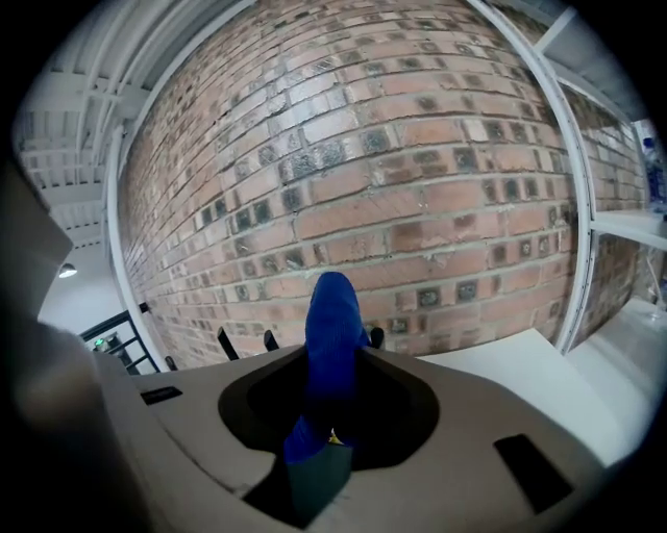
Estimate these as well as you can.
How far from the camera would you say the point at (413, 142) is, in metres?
0.223 m

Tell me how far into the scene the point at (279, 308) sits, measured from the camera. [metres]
0.386 m

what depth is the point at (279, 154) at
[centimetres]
29.2 cm

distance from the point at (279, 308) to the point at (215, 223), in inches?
12.2 in

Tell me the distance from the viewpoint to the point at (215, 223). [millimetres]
384 mm

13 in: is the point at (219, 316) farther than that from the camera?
yes

